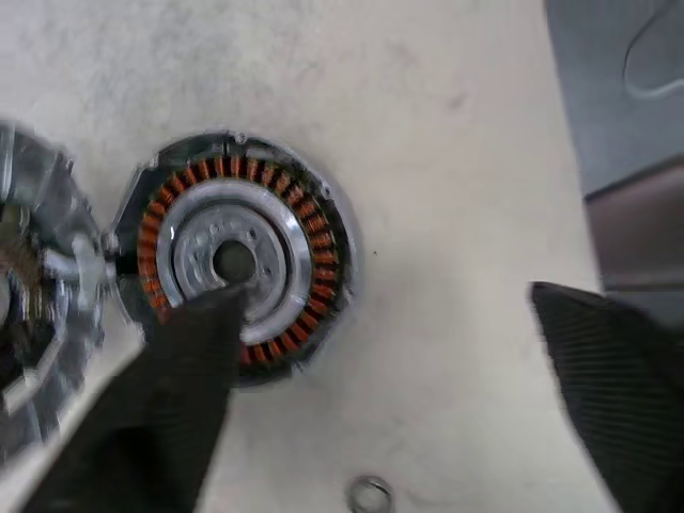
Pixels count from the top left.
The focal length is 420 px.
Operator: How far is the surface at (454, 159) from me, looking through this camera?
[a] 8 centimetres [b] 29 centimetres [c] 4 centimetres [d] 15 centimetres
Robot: d
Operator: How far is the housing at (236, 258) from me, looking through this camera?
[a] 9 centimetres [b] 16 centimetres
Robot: b
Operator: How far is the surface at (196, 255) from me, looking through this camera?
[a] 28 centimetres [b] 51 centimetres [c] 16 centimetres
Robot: c
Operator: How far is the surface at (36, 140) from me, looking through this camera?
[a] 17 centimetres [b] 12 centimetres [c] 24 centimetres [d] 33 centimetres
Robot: b
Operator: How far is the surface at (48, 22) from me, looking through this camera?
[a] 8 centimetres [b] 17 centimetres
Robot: b
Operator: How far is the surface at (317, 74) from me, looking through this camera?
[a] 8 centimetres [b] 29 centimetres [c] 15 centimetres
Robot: c
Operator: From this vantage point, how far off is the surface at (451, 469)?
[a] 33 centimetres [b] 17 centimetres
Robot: b
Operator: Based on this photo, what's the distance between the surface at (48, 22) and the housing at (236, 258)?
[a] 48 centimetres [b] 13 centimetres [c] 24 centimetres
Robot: b
